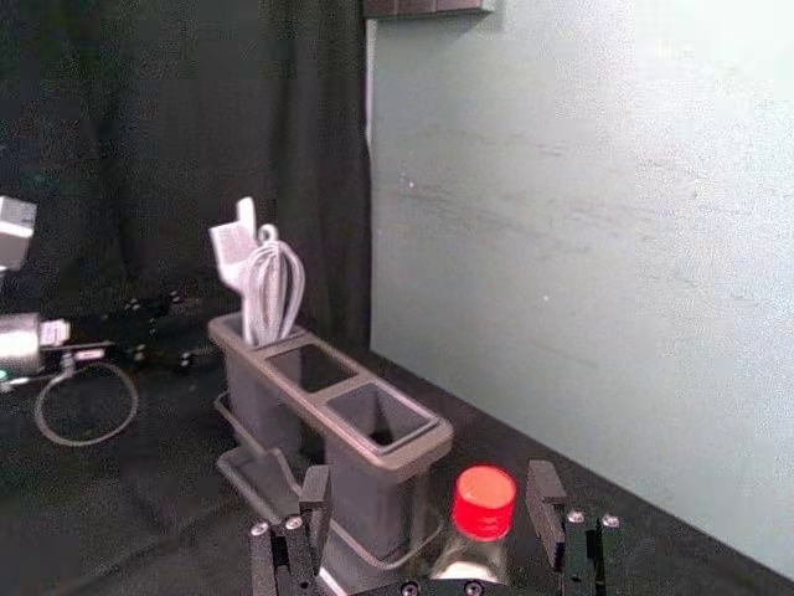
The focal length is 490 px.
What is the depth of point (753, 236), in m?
0.61
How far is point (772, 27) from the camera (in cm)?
54.6
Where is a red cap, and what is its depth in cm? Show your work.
Position in the image: (484, 505)
Edges: (479, 539), (489, 466)
Apparent size = sqrt((489 - 479)**2 + (539 - 466)**2) = 74 px
Actual size ~ 3.7 cm
Distance = focal length * actual size / apparent size = 490 * 3.7 / 74 = 24.5 cm
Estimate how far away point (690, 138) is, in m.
0.63
